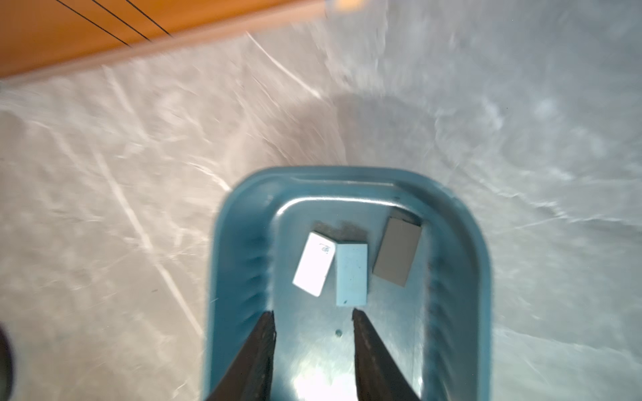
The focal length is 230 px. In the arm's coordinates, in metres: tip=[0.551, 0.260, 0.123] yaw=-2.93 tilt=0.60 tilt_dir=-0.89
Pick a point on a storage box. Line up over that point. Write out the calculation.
Storage box: at (239, 263)
Spot straight below the gripper: (347, 273)
Error right in the picture ~ -0.081 m
Error up in the picture ~ 0.006 m
Picture right, in the arm's axes = (cos(yaw), sin(yaw)) = (cos(-2.93), sin(-2.93)) = (-0.978, -0.210)
Picture up, in the arm's axes = (-sin(yaw), cos(yaw)) = (0.210, -0.978)
Move = error right * picture right + error up * picture up = -0.081 * (-0.978, -0.210) + 0.006 * (0.210, -0.978) = (0.080, 0.011) m
Goal = tip + move = (0.551, 0.260) + (0.080, 0.011) = (0.631, 0.271) m
Length of the move = sqrt(0.080**2 + 0.011**2) = 0.081 m
Already lined up (within 0.02 m)? 0.081 >= 0.02, so no
